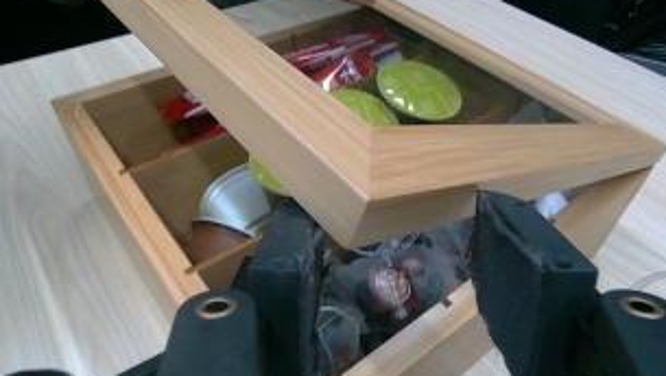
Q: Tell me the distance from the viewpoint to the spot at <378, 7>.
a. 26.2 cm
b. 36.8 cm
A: b
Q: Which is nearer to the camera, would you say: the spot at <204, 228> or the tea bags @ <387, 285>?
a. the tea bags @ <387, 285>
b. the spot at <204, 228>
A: a
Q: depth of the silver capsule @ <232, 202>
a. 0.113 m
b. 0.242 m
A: b
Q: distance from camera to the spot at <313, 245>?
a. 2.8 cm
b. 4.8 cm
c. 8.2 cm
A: c
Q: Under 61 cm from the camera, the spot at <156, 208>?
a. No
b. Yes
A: b
